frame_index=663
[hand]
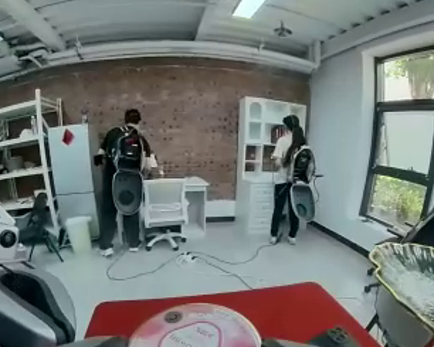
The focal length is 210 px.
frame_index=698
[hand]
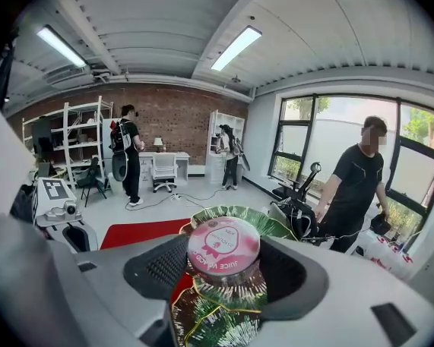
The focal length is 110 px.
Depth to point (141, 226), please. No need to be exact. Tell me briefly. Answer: 0.5 metres, roughly.
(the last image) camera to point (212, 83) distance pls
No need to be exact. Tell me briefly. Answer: About 2.9 metres.
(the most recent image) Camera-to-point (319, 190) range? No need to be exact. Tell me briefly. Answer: 1.9 metres.
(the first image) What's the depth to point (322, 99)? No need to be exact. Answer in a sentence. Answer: Point (322, 99) sits about 3.4 metres away.
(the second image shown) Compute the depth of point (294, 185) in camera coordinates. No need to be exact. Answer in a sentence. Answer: It's 2.1 metres away.
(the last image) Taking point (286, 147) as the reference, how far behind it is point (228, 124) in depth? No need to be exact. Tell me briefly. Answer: About 0.6 metres.
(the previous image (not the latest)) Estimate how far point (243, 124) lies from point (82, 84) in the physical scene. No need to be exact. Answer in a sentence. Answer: My estimate is 2.4 metres.
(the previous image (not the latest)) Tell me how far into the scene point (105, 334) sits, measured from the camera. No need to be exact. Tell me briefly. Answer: Around 0.3 metres.
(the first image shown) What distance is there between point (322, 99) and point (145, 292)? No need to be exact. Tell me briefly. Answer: About 3.7 metres.
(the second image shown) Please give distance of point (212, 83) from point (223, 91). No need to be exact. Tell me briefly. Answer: Close to 0.6 metres.
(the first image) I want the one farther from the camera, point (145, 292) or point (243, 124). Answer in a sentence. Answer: The more distant is point (243, 124).
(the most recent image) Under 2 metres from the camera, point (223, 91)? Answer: No.
